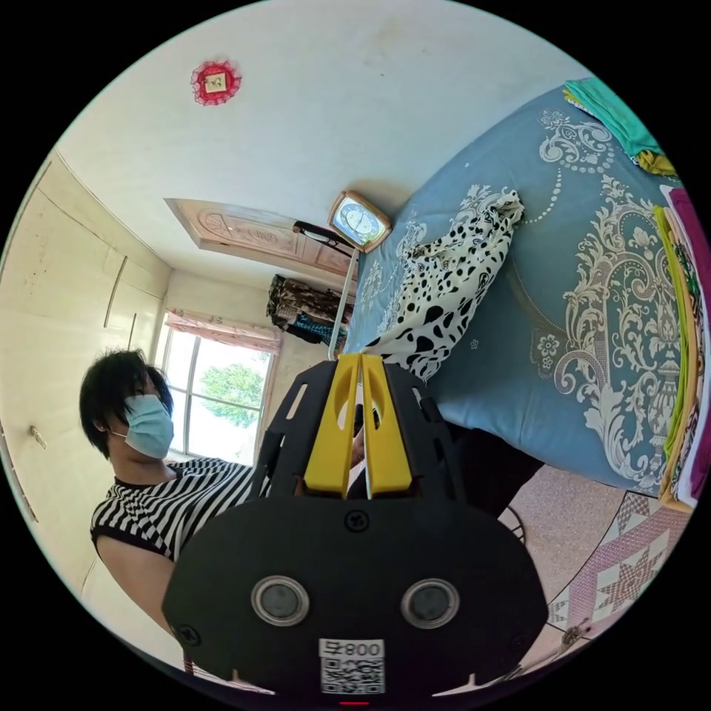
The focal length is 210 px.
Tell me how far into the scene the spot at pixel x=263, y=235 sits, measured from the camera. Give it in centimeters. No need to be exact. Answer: 146 centimeters.
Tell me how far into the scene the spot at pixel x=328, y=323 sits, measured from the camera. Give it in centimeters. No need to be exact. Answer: 228 centimeters.
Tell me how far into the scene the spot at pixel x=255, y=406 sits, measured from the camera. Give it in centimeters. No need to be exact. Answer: 302 centimeters.
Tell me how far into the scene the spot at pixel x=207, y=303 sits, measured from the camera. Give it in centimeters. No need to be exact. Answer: 251 centimeters.
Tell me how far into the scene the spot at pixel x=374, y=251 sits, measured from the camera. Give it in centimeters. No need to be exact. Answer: 105 centimeters.
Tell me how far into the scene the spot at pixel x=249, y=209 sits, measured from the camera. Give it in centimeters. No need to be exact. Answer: 106 centimeters.
